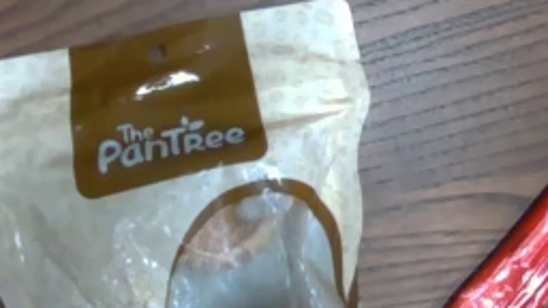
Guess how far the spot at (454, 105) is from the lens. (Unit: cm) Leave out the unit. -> 29
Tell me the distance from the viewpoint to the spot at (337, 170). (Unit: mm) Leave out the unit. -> 275
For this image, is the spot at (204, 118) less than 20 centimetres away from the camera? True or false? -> False
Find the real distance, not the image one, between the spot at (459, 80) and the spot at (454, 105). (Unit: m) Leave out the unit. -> 0.01
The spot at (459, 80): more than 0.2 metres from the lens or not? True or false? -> True
